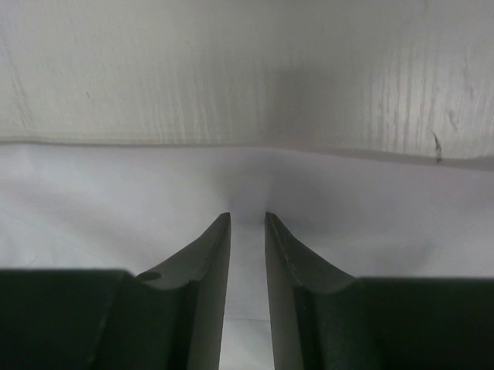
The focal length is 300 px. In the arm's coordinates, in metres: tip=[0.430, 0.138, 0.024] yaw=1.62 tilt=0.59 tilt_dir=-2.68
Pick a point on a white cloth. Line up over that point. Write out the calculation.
White cloth: at (116, 200)
Where the gripper would land: (249, 216)
Gap right in the image ≈ -0.082 m
Gap up in the image ≈ 0.000 m
Image right, in the arm's axes = (cos(yaw), sin(yaw)) = (cos(1.62), sin(1.62)) = (-0.049, 0.999)
Image up, in the arm's axes = (-sin(yaw), cos(yaw)) = (-0.999, -0.049)
Move = gap right · image right + gap up · image up = -0.082 · (-0.049, 0.999) + 0.000 · (-0.999, -0.049) = (0.004, -0.082) m
Goal = tip + move = (0.430, 0.138) + (0.004, -0.082) = (0.434, 0.056) m
Length of the move = √(0.004² + (-0.082)²) = 0.082 m
Lined up to begin with (within 0.02 m)? 0.082 ≥ 0.02, so no
